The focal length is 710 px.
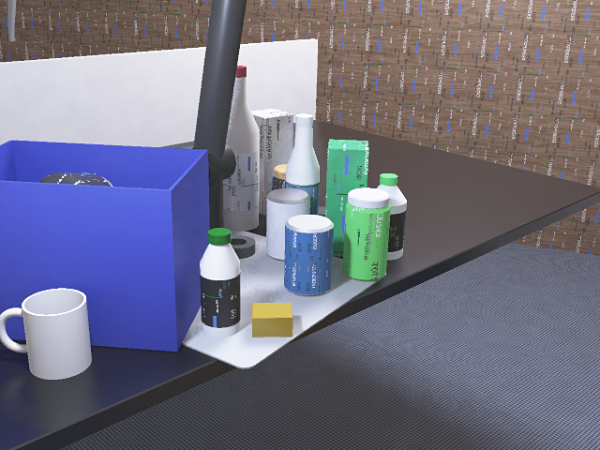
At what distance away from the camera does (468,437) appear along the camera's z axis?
2007mm

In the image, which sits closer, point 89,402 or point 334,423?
point 89,402

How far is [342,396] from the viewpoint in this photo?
7.162ft

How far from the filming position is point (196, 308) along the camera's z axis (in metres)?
1.020

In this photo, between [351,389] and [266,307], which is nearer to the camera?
[266,307]

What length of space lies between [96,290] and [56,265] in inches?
2.28

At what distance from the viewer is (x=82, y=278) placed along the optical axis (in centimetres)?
90.3

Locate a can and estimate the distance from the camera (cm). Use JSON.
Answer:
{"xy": [279, 214], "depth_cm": 118.0}

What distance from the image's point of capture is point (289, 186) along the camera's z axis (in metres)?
1.251

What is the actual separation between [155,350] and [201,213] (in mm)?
205

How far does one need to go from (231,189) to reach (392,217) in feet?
1.014

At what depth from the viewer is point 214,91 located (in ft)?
3.436

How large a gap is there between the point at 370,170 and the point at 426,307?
1.140 metres

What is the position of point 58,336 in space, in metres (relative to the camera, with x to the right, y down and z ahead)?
(-0.287, 0.132, 0.844)

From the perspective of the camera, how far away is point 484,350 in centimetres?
246.5

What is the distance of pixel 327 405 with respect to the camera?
7.004 ft

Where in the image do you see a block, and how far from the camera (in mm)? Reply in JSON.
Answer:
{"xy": [272, 320], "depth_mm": 958}

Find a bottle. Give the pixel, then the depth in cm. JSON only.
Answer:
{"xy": [220, 286], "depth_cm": 93.6}

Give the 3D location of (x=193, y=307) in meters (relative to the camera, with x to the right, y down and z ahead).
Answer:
(-0.150, 0.116, 1.002)

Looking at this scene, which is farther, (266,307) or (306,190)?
(306,190)
